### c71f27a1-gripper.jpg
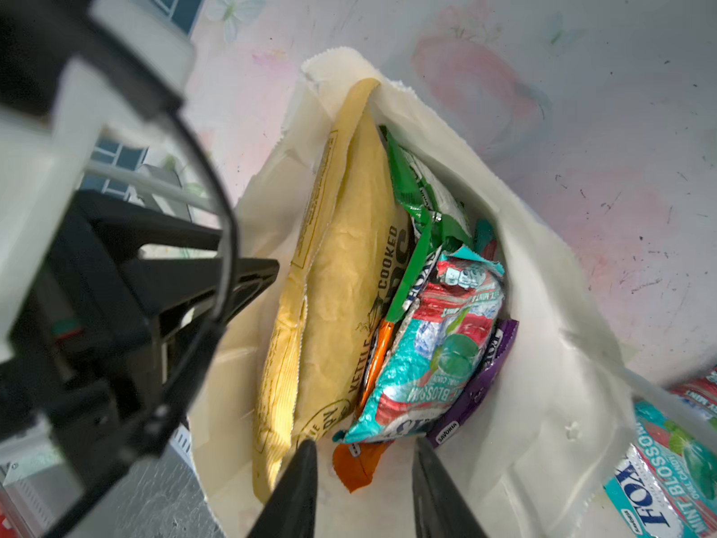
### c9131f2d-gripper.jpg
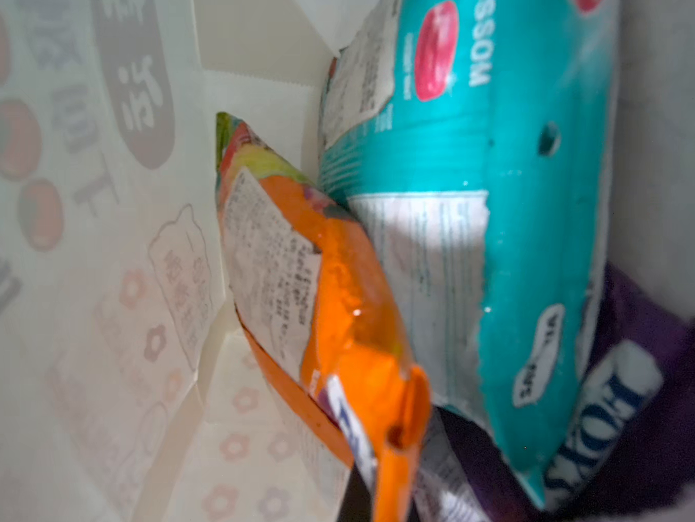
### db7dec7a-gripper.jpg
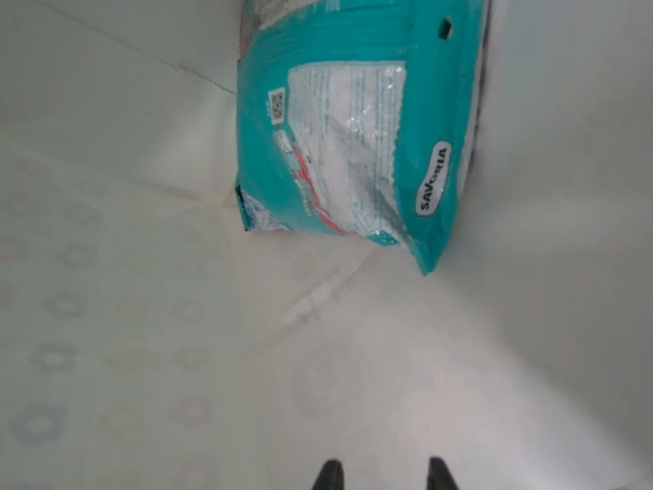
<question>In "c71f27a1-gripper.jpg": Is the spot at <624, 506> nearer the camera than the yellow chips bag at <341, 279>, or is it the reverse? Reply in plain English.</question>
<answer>The yellow chips bag at <341, 279> is the nearer one.</answer>
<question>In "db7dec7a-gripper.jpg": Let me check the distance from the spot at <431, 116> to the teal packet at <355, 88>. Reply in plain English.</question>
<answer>Best guess: 2.9 centimetres.</answer>
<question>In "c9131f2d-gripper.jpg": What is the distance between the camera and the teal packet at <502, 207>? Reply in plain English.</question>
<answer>I'd estimate 6.6 centimetres.</answer>
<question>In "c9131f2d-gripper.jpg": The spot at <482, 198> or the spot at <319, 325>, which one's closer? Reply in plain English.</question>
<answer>Going with the spot at <482, 198>.</answer>
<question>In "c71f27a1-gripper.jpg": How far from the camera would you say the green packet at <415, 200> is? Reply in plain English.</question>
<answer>The camera is 16.1 centimetres from the green packet at <415, 200>.</answer>
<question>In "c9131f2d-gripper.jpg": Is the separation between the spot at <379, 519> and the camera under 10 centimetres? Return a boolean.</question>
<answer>true</answer>
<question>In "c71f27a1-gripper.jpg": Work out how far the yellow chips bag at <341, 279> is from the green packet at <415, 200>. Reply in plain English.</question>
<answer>About 5.7 centimetres, straight-line.</answer>
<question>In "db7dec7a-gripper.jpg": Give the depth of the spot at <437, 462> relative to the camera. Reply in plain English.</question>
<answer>It's 8.8 centimetres away.</answer>
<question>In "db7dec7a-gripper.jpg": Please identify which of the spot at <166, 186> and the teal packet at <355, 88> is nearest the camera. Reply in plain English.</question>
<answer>Going with the teal packet at <355, 88>.</answer>
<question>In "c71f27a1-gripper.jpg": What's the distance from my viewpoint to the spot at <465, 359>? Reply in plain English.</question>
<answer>Around 16.6 centimetres.</answer>
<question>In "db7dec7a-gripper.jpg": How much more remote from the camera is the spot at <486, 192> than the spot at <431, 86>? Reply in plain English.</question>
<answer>The spot at <486, 192> is farther by 2.4 centimetres.</answer>
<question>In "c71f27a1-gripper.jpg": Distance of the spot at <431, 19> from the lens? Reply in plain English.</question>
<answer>39.7 centimetres.</answer>
